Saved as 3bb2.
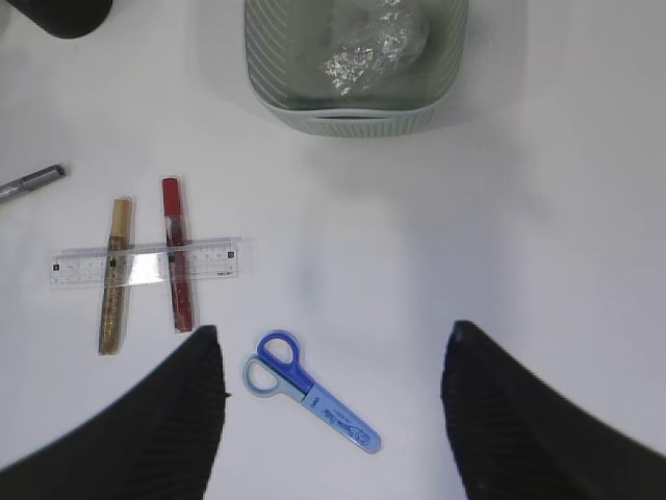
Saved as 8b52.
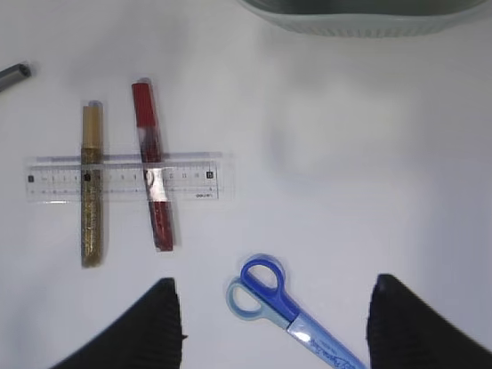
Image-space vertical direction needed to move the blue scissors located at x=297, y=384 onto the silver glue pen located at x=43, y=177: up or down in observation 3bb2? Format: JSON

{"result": "up"}

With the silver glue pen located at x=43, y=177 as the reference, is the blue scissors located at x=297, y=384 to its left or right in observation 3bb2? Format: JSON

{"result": "right"}

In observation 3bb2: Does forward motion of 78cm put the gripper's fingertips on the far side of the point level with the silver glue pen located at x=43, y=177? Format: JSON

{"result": true}

